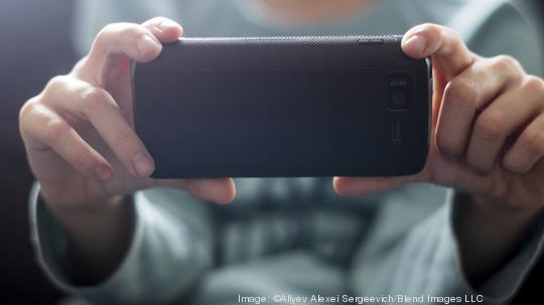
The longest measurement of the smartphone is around 13.4 centimetres.
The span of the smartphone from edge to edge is 6.3 centimetres.
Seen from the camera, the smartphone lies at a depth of 39.1 centimetres.
